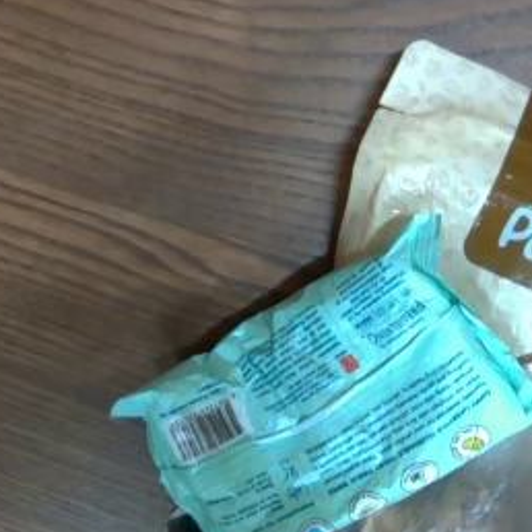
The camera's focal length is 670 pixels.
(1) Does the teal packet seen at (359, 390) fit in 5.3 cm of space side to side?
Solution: No
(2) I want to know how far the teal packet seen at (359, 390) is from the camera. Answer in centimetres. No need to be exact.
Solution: 21 cm
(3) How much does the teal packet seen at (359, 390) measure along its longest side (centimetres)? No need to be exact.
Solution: 11 cm
